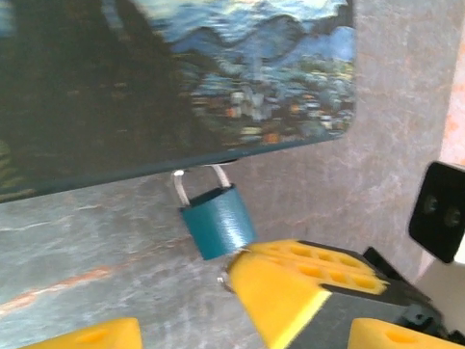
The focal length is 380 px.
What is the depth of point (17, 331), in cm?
15.4
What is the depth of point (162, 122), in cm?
10.5
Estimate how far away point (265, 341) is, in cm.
14.9
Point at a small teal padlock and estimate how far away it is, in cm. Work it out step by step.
Pixel: (216, 217)
Endpoints: (184, 220), (239, 196)
Span in pixels = √((239 − 184)² + (220 − 196)²) = 60 px
Physical span ≈ 2.4 cm
Distance = focal length × physical span ÷ span in pixels = 380 × 2.4 ÷ 60 = 15.2 cm
